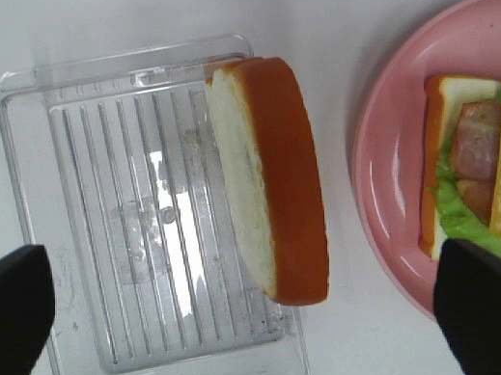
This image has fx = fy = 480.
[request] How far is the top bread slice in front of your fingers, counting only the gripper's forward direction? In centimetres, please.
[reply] 4.1
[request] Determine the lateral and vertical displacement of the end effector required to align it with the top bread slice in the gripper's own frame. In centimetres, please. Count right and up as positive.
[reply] 0.8, 0.7
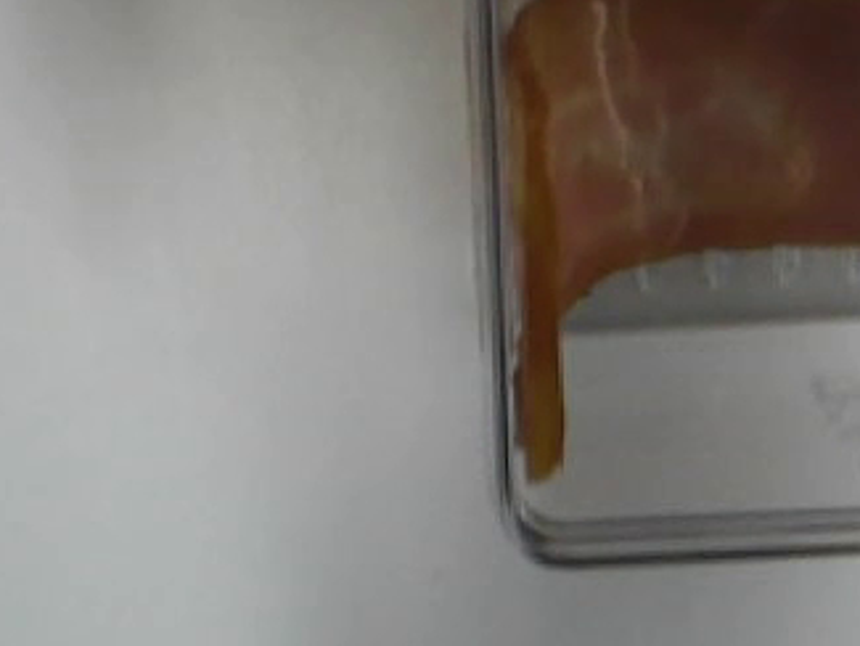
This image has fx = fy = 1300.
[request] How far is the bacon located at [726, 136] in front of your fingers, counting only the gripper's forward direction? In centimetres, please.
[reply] 8.7
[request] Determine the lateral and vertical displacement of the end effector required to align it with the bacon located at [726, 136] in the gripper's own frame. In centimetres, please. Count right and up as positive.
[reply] 5.1, 0.9
